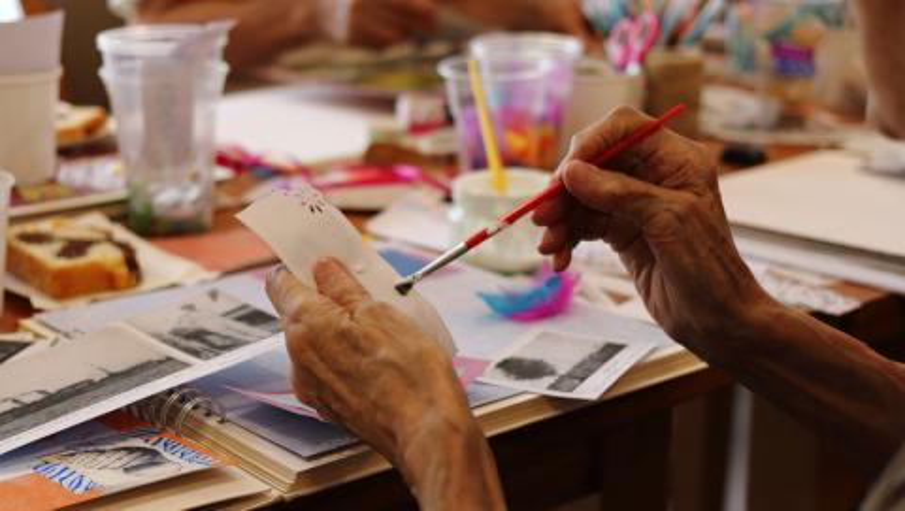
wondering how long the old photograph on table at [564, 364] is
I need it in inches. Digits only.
4.0
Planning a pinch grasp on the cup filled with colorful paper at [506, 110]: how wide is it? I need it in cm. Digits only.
10.1
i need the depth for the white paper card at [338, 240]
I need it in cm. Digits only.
113.3
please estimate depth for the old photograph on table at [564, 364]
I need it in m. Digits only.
1.208
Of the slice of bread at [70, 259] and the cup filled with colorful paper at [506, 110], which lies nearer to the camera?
slice of bread
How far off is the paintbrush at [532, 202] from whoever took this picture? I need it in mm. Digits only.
1168
